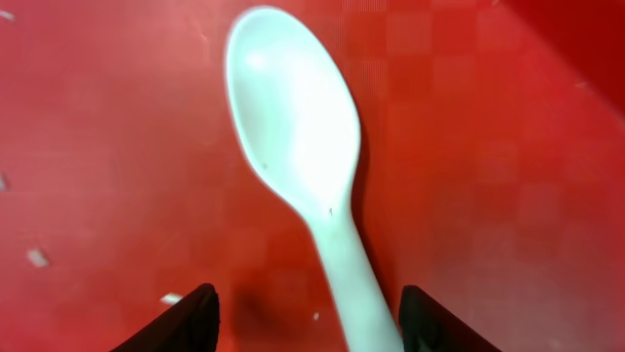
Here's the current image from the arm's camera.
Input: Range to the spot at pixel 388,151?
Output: approximately 100 millimeters
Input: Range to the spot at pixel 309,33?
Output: approximately 96 millimeters
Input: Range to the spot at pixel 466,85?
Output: approximately 97 millimeters
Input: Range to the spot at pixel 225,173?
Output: approximately 104 millimeters
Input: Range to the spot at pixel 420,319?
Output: approximately 78 millimeters
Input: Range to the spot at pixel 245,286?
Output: approximately 107 millimeters
